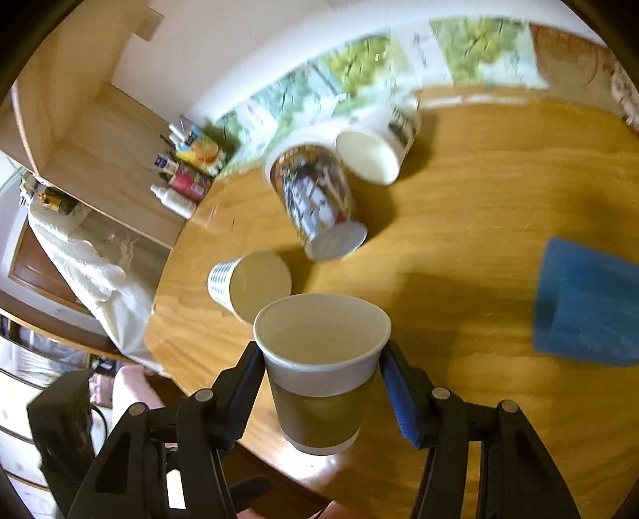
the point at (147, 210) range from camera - 463 millimetres
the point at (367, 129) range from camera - 182 millimetres
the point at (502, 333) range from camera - 134 millimetres
